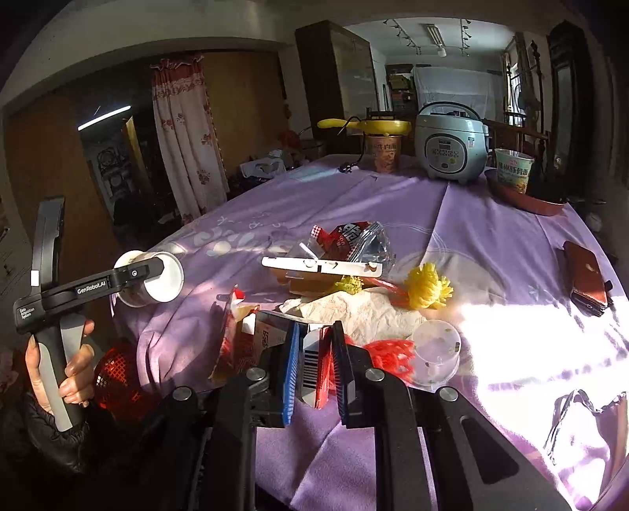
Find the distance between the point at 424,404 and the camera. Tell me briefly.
Its depth is about 6.6 cm.
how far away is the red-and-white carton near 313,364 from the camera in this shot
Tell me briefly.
Its depth is about 11.4 cm.
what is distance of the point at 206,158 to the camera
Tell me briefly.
Depth: 171.1 cm.
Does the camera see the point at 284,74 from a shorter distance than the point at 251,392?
no
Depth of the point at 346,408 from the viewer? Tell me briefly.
The camera is 6.7 cm from the point at 346,408.
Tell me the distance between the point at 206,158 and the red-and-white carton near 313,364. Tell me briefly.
About 206.6 cm, straight-line.
